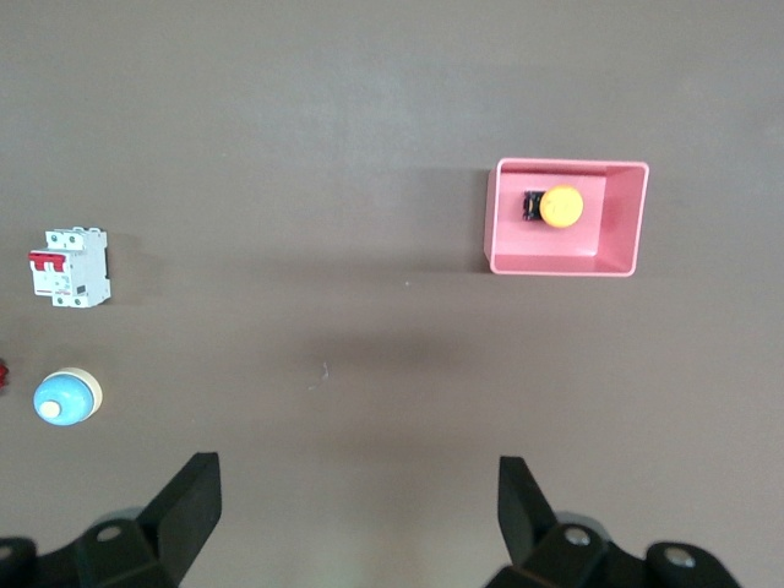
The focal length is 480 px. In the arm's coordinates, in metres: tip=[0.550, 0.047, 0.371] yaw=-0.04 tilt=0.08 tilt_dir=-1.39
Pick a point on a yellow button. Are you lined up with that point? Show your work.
Yellow button: pixel (559, 207)
Spot straight below the gripper: (375, 283)
Gap right in the image ≈ 0.171 m
Gap up in the image ≈ 0.084 m
Image right, in the arm's axes = (cos(yaw), sin(yaw)) = (cos(-0.04), sin(-0.04)) = (0.999, -0.040)
Image up, in the arm's axes = (-sin(yaw), cos(yaw)) = (0.040, 0.999)
Move = gap right * image right + gap up * image up = 0.171 * (0.999, -0.040) + 0.084 * (0.040, 0.999) = (0.174, 0.077) m
New position = tip + move = (0.550, 0.047) + (0.174, 0.077) = (0.724, 0.124) m
Length of the move = sqrt(0.174^2 + 0.077^2) = 0.190 m
Lined up (within 0.02 m)? 0.190 >= 0.02, so no
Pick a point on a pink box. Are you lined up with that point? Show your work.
Pink box: pixel (600, 245)
Spot straight below the gripper: (375, 283)
Gap right in the image ≈ 0.250 m
Gap up in the image ≈ 0.040 m
Image right, in the arm's axes = (cos(yaw), sin(yaw)) = (cos(-0.04), sin(-0.04)) = (0.999, -0.040)
Image up, in the arm's axes = (-sin(yaw), cos(yaw)) = (0.040, 0.999)
Move = gap right * image right + gap up * image up = 0.250 * (0.999, -0.040) + 0.040 * (0.040, 0.999) = (0.251, 0.030) m
New position = tip + move = (0.550, 0.047) + (0.251, 0.030) = (0.801, 0.077) m
Length of the move = sqrt(0.251^2 + 0.030^2) = 0.253 m
Lined up (within 0.02 m)? 0.253 >= 0.02, so no
